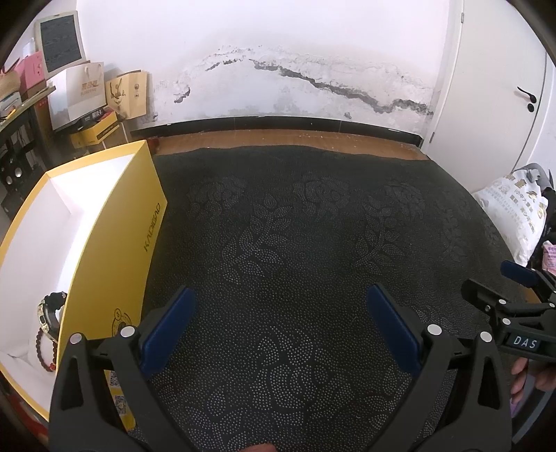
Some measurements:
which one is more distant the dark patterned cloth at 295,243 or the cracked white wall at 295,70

The cracked white wall.

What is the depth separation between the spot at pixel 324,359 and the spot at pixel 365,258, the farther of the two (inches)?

3.0 inches.

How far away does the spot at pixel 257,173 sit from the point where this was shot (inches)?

13.5 inches.

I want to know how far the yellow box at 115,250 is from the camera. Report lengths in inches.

5.8 inches.

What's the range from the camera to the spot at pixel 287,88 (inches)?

49.0 inches.

